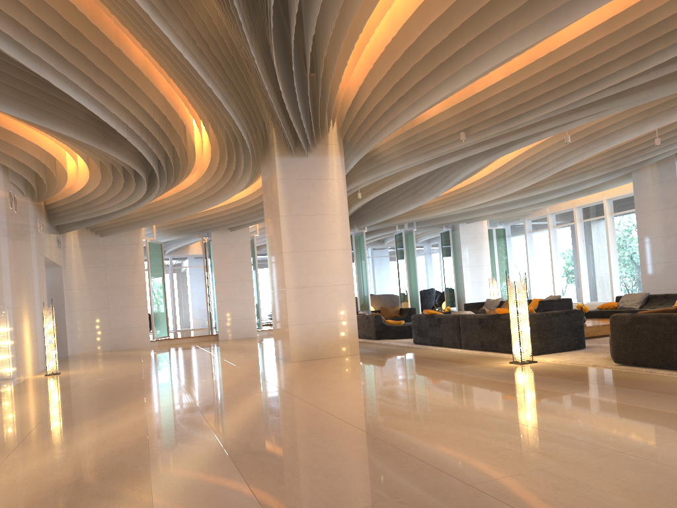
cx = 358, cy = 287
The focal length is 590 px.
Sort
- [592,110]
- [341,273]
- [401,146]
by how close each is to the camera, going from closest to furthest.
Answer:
1. [592,110]
2. [341,273]
3. [401,146]

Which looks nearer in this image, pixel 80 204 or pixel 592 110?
pixel 592 110

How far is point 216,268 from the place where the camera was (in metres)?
19.0

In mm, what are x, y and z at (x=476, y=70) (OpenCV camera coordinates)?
(1391, -2571, 6936)

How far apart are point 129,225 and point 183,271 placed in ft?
30.2

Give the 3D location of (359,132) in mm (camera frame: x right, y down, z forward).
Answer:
(20, -2600, 9826)

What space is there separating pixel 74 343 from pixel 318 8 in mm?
15355

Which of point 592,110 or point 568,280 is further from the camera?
point 568,280

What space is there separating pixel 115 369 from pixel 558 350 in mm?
8156

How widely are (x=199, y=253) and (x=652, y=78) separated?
2122 centimetres

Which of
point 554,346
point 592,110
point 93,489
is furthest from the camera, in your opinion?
point 592,110

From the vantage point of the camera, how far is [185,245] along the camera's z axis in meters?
22.6

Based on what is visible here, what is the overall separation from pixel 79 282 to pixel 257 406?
14.2 metres

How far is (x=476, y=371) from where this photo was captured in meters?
7.06

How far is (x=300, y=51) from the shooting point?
30.0ft

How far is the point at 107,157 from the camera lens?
9.92m

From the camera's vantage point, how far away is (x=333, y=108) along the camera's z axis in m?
9.97

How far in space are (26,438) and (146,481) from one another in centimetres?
233

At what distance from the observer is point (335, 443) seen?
159 inches

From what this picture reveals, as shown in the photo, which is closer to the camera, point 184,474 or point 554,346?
point 184,474

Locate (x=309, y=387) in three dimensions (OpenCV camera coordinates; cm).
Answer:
(-57, 116, 684)

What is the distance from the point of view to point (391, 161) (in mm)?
11692

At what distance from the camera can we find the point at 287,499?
2.97m
